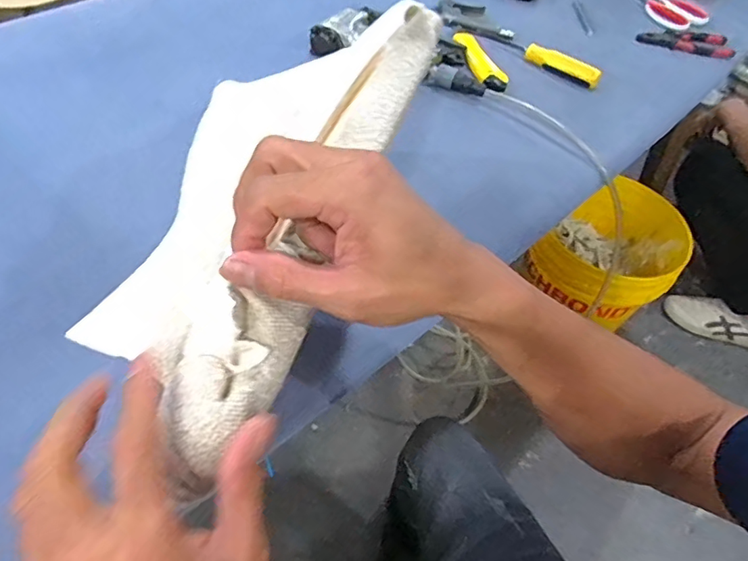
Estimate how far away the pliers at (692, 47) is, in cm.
86.0
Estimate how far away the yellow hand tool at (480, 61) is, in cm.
77.3
